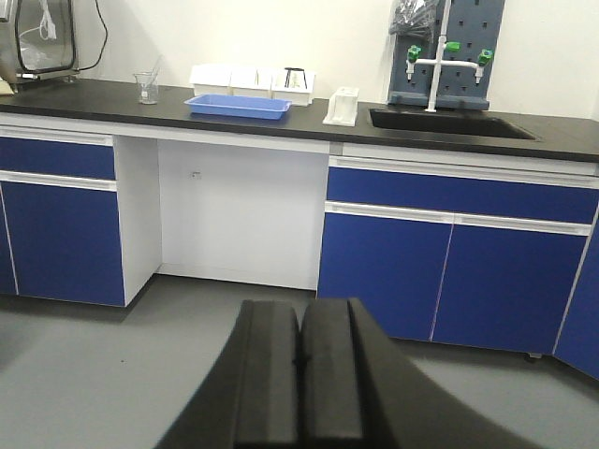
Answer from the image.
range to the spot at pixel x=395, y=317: 1.55 metres
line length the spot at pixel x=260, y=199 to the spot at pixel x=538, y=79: 1.25 metres
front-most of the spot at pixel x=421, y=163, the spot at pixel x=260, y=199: the spot at pixel x=421, y=163
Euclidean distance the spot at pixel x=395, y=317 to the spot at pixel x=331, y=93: 1.00 metres
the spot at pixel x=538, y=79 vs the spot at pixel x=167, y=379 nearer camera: the spot at pixel x=167, y=379
